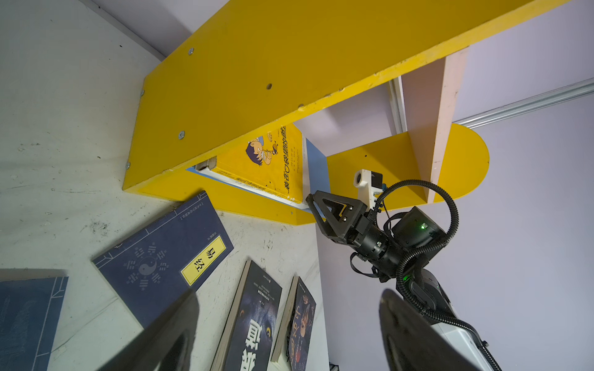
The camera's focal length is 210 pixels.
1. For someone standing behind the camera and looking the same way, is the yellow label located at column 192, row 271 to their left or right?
Left
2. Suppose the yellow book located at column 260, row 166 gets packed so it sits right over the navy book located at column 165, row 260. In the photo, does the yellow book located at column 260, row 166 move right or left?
Left
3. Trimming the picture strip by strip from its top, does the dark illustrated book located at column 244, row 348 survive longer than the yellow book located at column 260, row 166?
Yes
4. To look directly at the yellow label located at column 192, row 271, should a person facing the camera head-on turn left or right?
Right
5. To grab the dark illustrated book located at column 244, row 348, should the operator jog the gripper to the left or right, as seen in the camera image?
Left
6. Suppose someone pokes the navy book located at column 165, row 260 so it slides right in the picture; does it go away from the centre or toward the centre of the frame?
Toward the centre
